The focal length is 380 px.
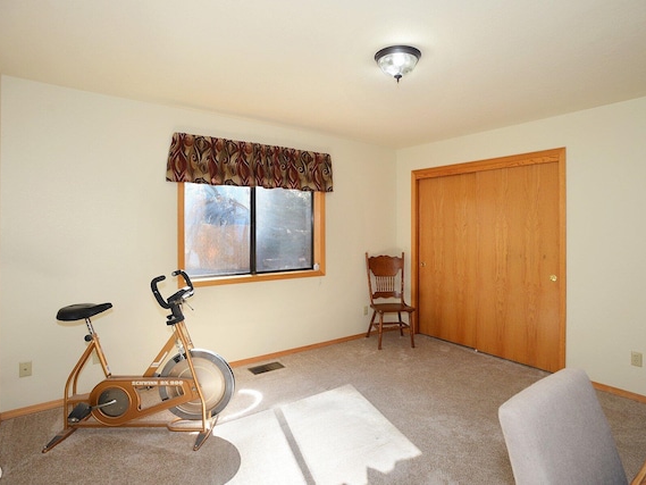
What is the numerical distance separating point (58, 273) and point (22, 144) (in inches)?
37.5

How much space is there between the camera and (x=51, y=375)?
294 cm

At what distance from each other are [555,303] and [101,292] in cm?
398

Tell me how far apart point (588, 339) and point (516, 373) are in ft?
2.29

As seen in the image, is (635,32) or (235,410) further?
(235,410)

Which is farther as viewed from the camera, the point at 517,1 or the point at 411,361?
the point at 411,361

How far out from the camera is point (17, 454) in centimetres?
233

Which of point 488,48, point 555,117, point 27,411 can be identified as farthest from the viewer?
point 555,117

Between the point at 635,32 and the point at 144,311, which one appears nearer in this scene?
the point at 635,32

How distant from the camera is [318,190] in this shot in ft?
13.8

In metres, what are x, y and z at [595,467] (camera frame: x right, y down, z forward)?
(0.76, 0.63, 1.04)

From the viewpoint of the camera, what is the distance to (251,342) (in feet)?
12.8

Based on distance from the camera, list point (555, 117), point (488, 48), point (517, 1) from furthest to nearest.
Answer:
point (555, 117)
point (488, 48)
point (517, 1)

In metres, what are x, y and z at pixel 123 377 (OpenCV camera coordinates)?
(-1.29, 0.88, 2.53)

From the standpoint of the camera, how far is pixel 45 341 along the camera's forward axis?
115 inches

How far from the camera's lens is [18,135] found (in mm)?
2801

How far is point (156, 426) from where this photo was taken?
2.61 m

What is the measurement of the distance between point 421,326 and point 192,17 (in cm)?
417

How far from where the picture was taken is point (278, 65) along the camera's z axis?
8.08 ft

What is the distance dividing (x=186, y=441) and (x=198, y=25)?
2450 mm

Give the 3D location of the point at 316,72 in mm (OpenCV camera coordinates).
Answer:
(-42, -1140, 2555)

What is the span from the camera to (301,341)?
4.24 m

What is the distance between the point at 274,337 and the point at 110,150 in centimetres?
230
